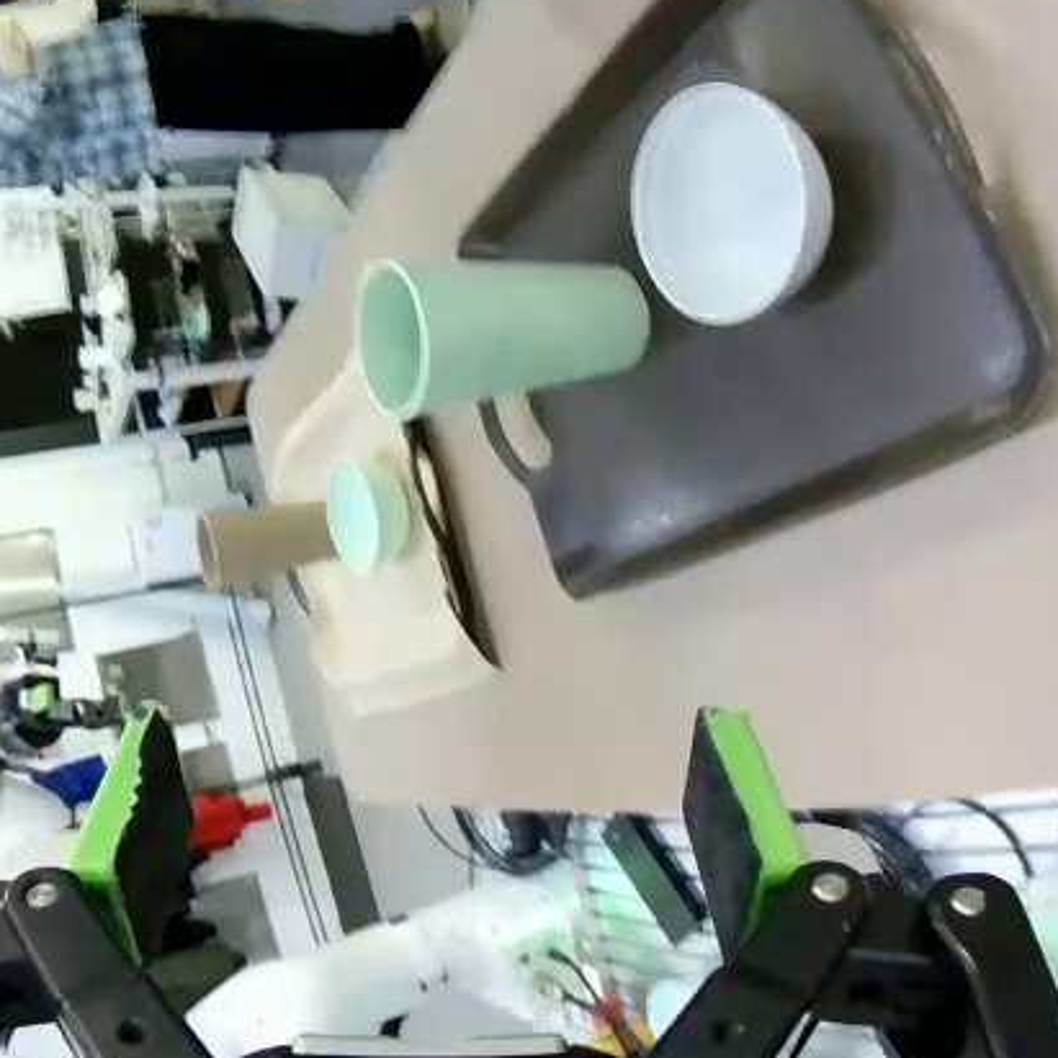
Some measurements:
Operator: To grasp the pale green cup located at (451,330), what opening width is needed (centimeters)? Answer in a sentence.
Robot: Width-wise, the pale green cup located at (451,330) comes in at 7.2 cm.
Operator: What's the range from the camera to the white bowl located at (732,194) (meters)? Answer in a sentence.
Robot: From the lens, the white bowl located at (732,194) is about 0.456 m away.
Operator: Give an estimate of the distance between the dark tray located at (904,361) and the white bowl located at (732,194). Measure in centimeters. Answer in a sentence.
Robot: The Euclidean distance from the dark tray located at (904,361) to the white bowl located at (732,194) measures 12.9 cm.
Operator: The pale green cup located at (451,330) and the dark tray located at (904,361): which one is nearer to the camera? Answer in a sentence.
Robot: In this photo, of the pale green cup located at (451,330) and the dark tray located at (904,361), the one closer to the camera is the dark tray.
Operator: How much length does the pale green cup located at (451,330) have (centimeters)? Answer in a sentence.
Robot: From one end to the other, the pale green cup located at (451,330) is roughly 17.3 cm.
